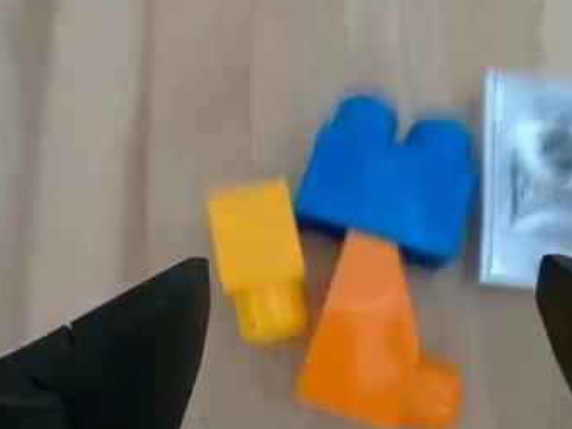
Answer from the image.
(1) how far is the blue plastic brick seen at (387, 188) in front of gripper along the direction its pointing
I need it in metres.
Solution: 0.100 m
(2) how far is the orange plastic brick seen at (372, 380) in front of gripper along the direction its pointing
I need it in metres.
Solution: 0.058 m
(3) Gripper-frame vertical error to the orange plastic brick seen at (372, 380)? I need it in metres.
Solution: down 0.075 m
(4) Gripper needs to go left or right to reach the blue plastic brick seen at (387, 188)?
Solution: right
